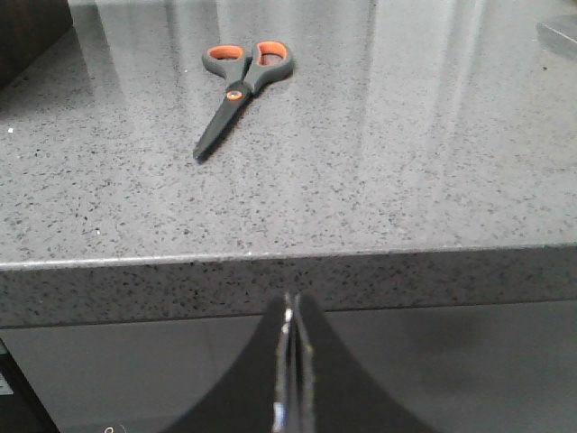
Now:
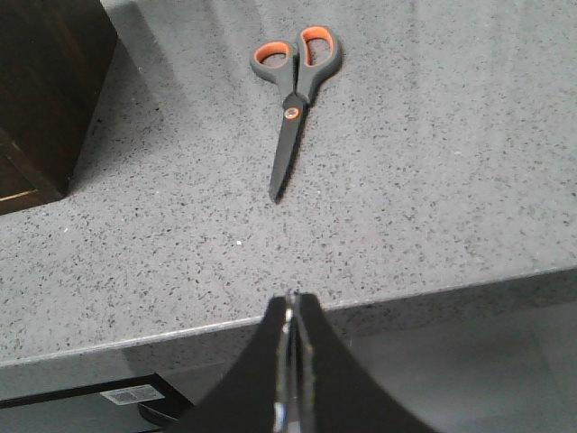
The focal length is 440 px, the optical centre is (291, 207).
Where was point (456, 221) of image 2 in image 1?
[383, 198]
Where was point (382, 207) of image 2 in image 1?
[311, 179]
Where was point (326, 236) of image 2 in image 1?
[246, 196]
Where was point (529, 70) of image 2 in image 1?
[464, 101]
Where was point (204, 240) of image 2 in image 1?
[106, 184]
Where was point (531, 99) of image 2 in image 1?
[464, 120]
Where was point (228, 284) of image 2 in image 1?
[122, 224]
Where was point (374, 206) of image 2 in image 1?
[302, 177]
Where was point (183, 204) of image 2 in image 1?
[93, 152]
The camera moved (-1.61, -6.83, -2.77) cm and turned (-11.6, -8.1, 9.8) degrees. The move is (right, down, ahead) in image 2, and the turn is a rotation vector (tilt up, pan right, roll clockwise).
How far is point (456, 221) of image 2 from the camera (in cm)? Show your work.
Same point in image 1: (383, 198)
Lens distortion: small
Without the rotation = (383, 198) rotated by (11.6, 8.1, -9.8) degrees = (443, 83)
Parallax in y = 83 - 221 = -138 px
Pixels from centre = 83 - 207 = -124 px
Depth = (focal length · move down - pixels from centre · move ahead) / parallax = (440 · (-6.83) - (-124) · (-2.77)) / (-138) = (-3005.2 - 343.48) / (-138) = -3348.68 / (-138) = 24.3 cm
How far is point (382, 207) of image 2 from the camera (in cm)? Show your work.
Same point in image 1: (311, 179)
Lens distortion: small
Without the rotation = (311, 179) rotated by (11.6, 8.1, -9.8) degrees = (363, 77)
Parallax in y = 77 - 207 = -130 px
Pixels from centre = 77 - 207 = -130 px
Depth = (focal length · move down - pixels from centre · move ahead) / parallax = (440 · (-6.83) - (-130) · (-2.77)) / (-130) = (-3005.2 - 360.1) / (-130) = -3365.3 / (-130) = 25.9 cm
